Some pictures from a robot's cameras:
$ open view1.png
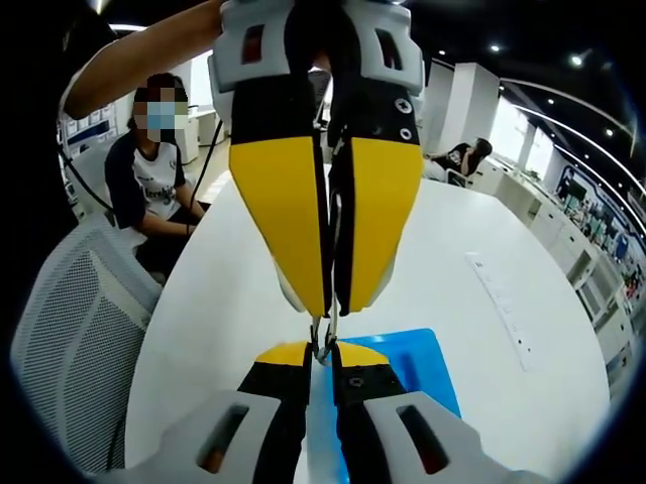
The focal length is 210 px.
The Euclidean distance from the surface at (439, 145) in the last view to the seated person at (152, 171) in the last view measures 463.5 centimetres.
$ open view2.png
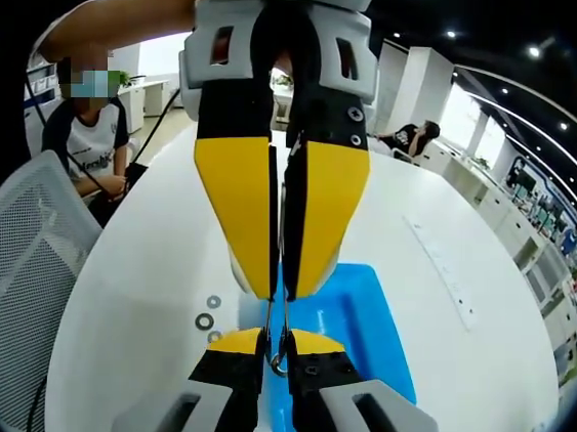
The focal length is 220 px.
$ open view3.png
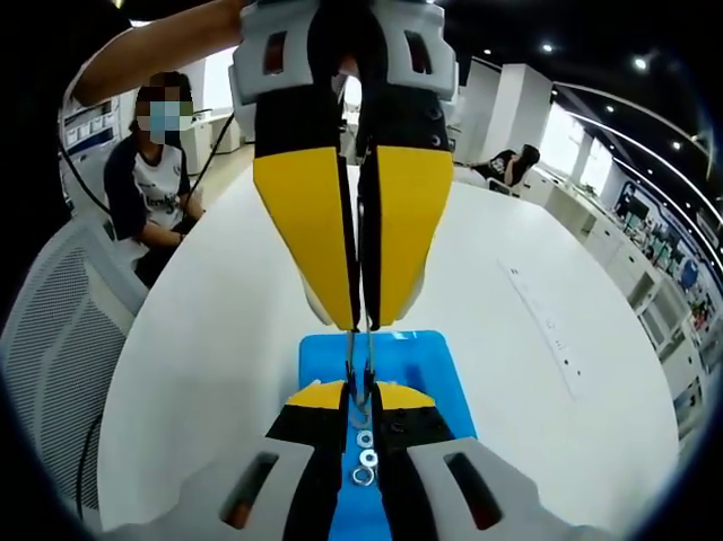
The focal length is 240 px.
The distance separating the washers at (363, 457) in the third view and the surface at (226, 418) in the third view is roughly 12.3 centimetres.
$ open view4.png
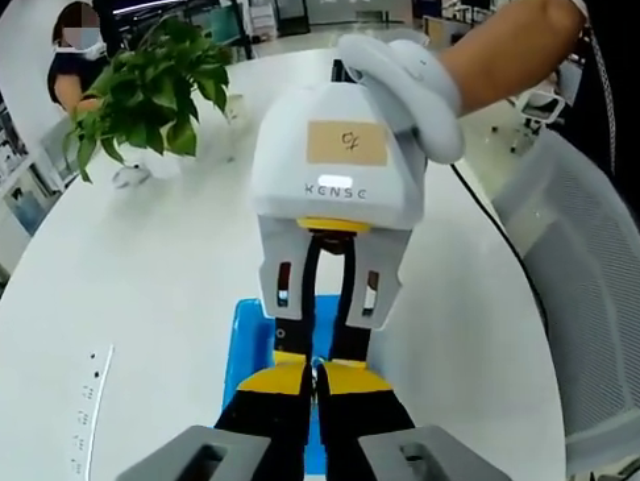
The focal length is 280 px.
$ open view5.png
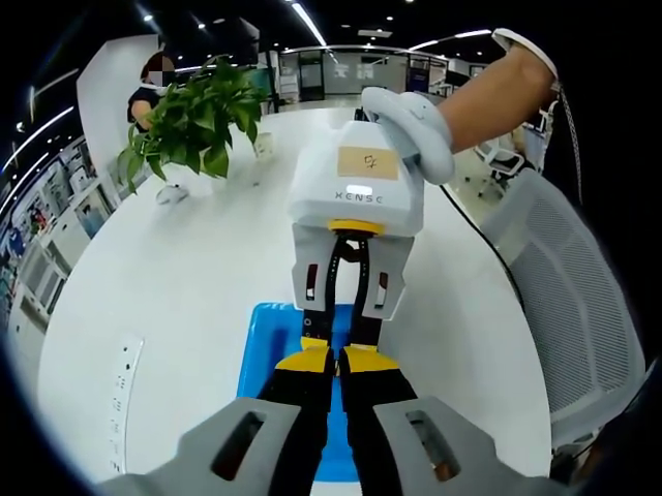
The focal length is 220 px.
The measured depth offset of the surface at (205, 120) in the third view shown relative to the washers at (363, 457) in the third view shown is 224.7 centimetres.
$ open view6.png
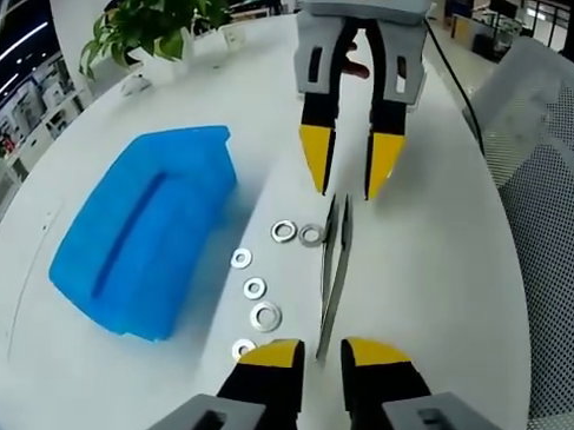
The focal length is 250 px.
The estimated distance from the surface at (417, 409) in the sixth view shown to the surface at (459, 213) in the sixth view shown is 16.7 centimetres.
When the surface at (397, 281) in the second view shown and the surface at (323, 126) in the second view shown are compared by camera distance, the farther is the surface at (397, 281) in the second view shown.
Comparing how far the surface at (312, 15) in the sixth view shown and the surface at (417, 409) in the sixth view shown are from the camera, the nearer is the surface at (417, 409) in the sixth view shown.
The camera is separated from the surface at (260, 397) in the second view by 14.0 centimetres.
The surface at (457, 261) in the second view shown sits 36.5 centimetres from the camera.
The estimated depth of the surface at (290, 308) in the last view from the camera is 14.6 centimetres.
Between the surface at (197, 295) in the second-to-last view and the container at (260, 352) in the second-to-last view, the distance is 16.2 centimetres.
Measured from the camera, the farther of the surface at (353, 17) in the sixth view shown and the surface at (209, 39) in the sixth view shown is the surface at (209, 39) in the sixth view shown.
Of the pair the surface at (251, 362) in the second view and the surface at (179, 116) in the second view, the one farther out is the surface at (179, 116) in the second view.
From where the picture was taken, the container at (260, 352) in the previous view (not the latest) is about 19.3 centimetres away.
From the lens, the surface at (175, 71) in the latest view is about 51.4 centimetres away.
